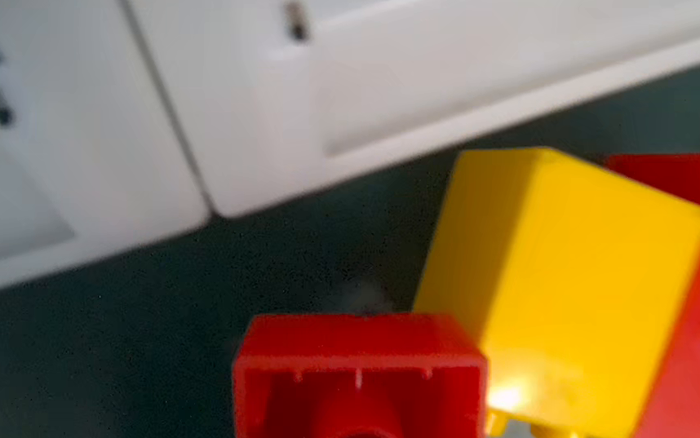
Which of these two is further from the camera: the spot at (151, 382), the spot at (315, 426)?
=> the spot at (151, 382)
Where along the depth axis is the spot at (351, 387), counting from the camera?
=> 7.9 cm
Depth to the spot at (538, 184), please.
=> 8.3 cm
Depth-wise, the spot at (38, 434) or the spot at (447, 337): which comes first?
=> the spot at (447, 337)
Can you tell if the spot at (511, 235) is more than 4 cm away from the camera?
=> yes
Roughly how far is the spot at (447, 337) from the spot at (351, 387) in the actual scene?
=> 1.6 cm
Now find how far the spot at (38, 434) is from the spot at (315, 426).
=> 6.2 cm
